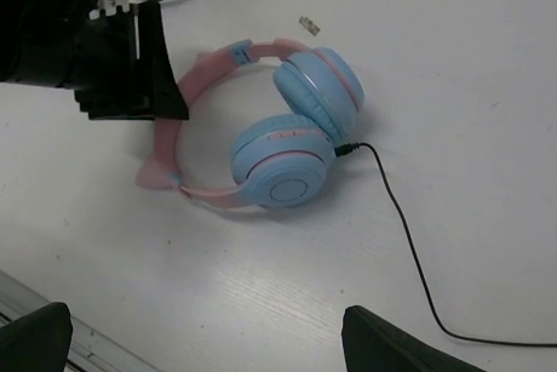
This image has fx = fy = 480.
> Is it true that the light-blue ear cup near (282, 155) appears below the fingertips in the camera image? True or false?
False
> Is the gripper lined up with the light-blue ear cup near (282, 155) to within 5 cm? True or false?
False
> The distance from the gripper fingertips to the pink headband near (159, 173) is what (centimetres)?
37.4 cm
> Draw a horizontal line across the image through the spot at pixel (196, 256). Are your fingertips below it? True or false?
True
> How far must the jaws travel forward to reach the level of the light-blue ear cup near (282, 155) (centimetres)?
22.3 cm
